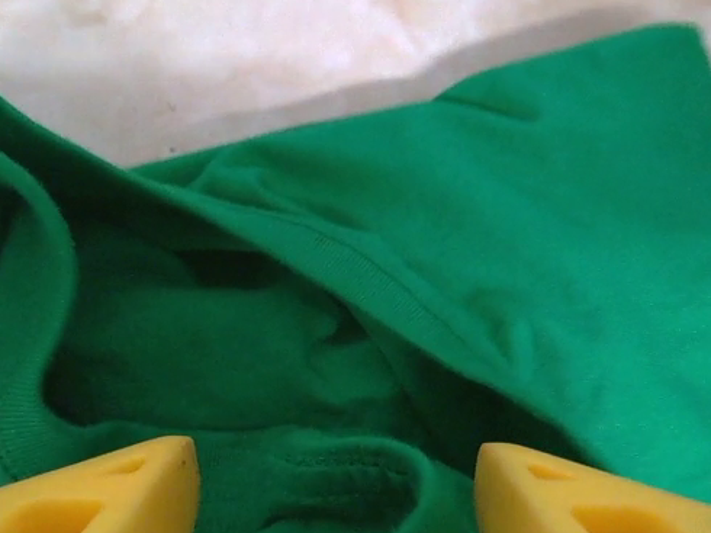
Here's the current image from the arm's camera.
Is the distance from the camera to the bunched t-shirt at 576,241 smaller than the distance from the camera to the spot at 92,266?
nope
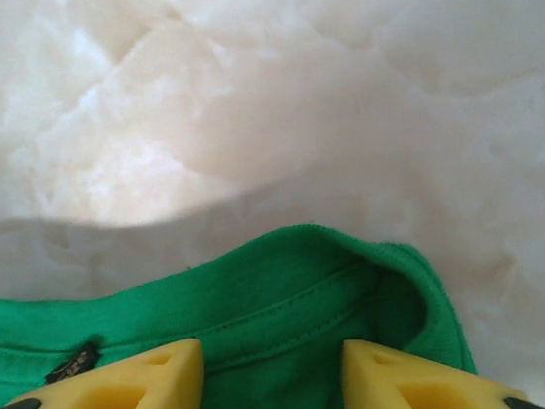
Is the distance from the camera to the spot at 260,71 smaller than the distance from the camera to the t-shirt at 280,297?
nope
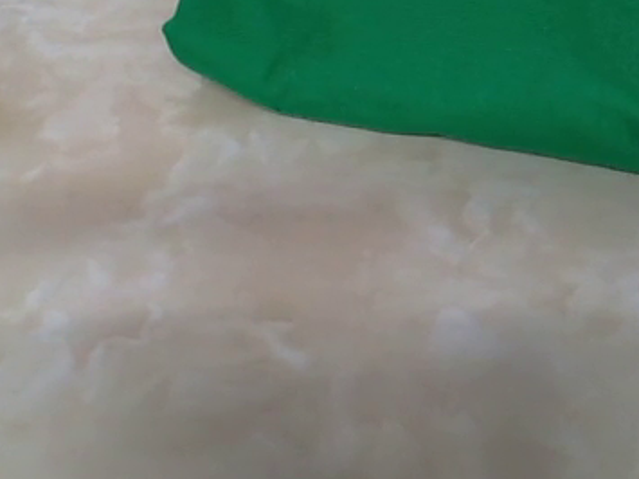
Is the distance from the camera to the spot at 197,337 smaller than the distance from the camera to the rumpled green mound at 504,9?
yep
